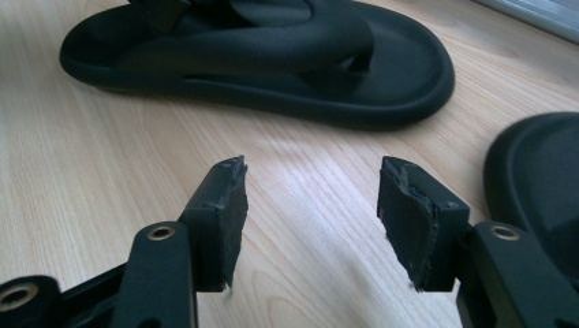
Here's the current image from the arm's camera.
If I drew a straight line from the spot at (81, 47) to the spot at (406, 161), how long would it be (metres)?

0.250

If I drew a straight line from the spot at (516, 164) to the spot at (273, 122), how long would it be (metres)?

0.135

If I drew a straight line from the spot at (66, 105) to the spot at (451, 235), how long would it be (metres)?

0.271

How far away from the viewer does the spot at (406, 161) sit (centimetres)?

9.9

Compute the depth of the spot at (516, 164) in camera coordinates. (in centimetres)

14.1

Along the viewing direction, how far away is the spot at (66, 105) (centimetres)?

22.8

